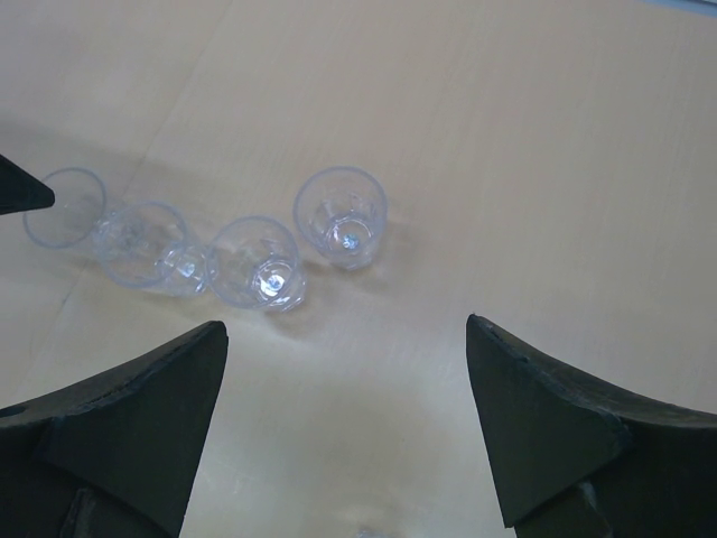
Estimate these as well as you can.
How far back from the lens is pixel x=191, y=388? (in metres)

0.119

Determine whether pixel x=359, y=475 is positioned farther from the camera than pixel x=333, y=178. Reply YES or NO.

NO

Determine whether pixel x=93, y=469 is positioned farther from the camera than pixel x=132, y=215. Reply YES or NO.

NO

